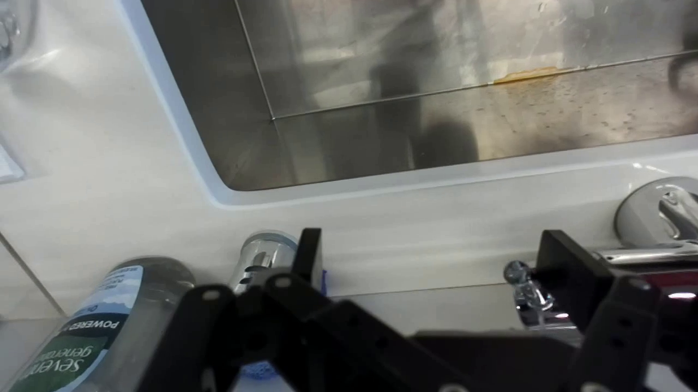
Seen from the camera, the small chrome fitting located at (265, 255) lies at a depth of 25.6 cm.
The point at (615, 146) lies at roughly 24.1 cm from the camera.
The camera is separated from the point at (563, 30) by 34.8 cm.
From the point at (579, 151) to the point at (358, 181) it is 13.7 cm.
